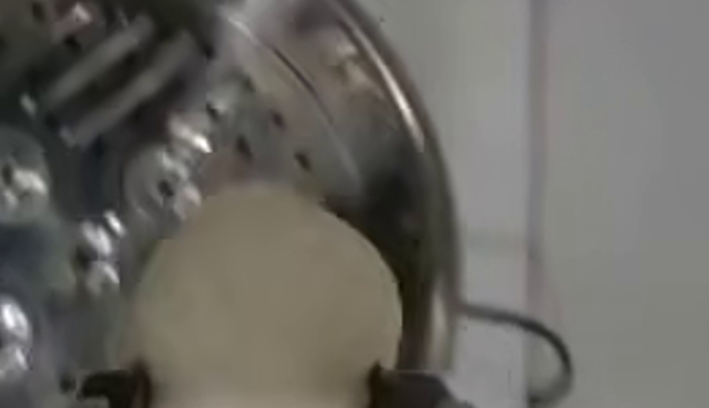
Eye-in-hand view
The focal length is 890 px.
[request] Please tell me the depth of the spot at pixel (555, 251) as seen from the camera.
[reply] approximately 65.0 cm
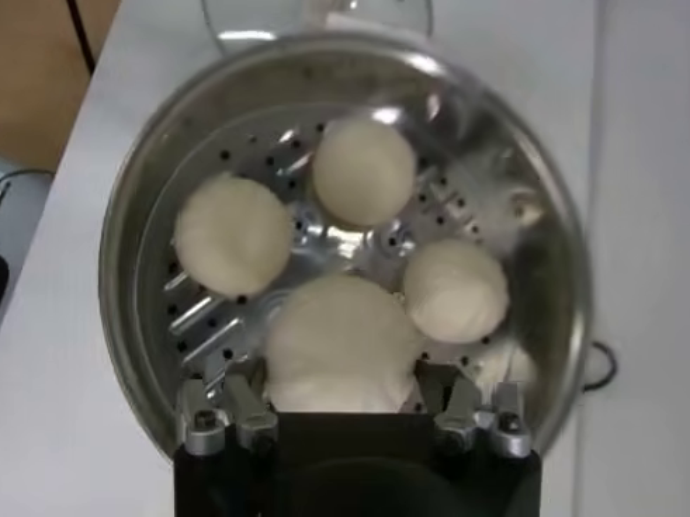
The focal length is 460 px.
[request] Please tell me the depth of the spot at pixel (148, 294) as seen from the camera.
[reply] approximately 28.8 cm
